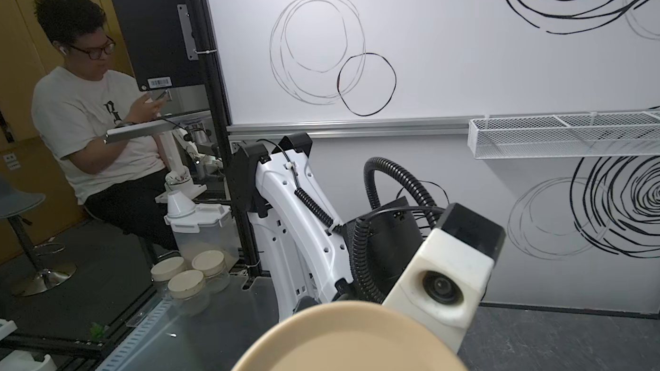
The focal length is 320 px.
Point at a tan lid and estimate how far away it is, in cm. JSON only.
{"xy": [185, 284], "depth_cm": 75.3}
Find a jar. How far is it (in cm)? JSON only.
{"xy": [207, 262], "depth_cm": 82.3}
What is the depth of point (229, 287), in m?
0.864
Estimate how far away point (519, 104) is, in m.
0.623
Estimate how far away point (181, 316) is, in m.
0.776
